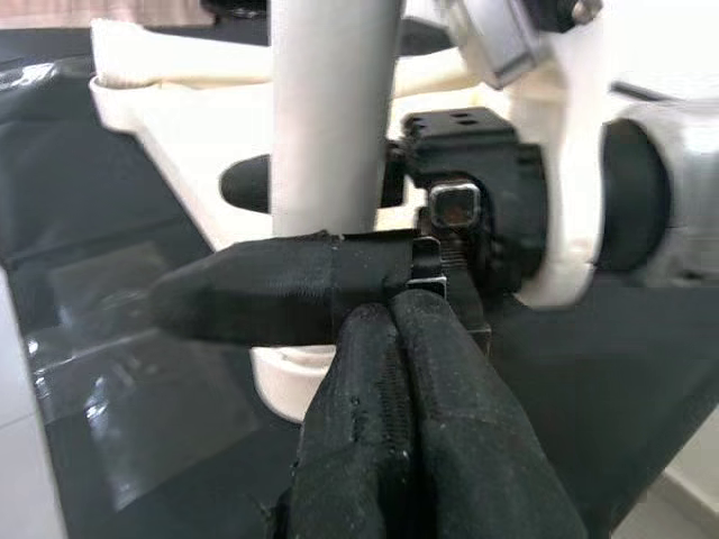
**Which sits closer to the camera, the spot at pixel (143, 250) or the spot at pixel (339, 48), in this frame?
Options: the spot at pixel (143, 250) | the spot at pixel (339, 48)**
the spot at pixel (339, 48)

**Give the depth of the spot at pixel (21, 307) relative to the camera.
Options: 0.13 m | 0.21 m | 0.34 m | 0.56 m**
0.21 m

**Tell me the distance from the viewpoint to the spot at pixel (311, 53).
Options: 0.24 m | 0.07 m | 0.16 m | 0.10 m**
0.10 m

